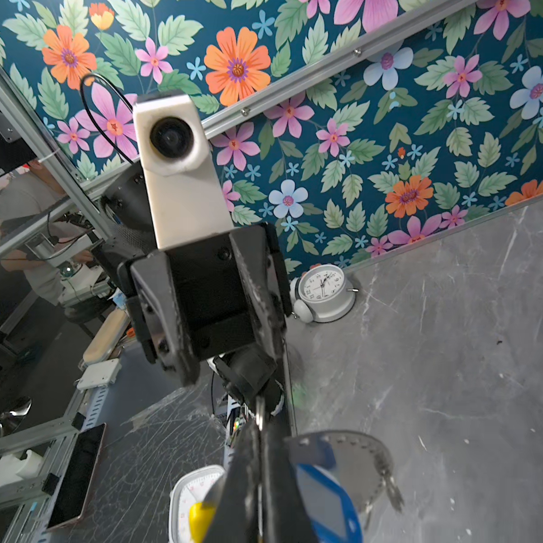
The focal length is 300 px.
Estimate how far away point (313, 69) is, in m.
0.531
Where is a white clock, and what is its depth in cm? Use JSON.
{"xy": [321, 292], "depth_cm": 62.4}
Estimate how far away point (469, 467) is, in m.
0.369
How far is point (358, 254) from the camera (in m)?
0.769
